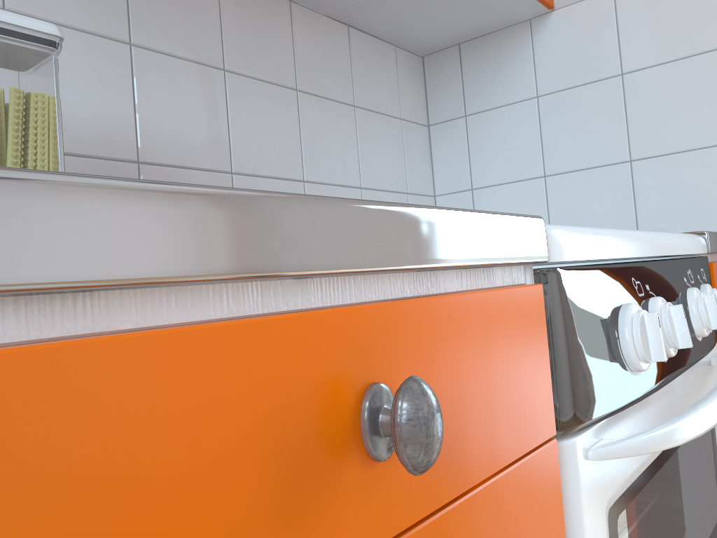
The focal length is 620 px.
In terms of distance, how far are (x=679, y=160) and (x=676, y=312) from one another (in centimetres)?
81

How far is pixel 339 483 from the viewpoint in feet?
0.82

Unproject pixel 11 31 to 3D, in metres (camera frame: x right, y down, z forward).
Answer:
(-0.33, -0.23, 0.62)

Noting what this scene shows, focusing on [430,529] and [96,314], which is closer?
[96,314]

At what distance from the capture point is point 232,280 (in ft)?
0.73

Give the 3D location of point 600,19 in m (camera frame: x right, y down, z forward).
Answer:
(0.57, -0.53, 1.35)

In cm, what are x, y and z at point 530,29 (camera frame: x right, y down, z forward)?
(45, -55, 145)

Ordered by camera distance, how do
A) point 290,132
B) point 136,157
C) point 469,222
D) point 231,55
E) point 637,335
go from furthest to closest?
point 290,132
point 231,55
point 136,157
point 637,335
point 469,222

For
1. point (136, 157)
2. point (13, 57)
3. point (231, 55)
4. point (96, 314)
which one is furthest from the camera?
point (231, 55)

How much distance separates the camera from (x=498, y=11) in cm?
140

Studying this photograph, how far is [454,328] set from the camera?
1.08ft

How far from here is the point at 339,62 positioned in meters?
1.37

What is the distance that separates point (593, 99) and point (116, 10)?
99cm

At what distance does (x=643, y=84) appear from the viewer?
4.26 ft

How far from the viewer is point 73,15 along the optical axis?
0.90 metres

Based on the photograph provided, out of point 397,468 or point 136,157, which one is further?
point 136,157

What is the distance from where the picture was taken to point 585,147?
1.38 metres

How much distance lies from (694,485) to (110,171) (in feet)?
2.88

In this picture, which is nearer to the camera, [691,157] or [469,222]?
[469,222]

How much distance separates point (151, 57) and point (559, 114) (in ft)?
2.96

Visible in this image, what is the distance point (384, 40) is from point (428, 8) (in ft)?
0.59

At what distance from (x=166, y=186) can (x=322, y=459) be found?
121 millimetres

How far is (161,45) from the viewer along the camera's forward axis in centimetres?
101
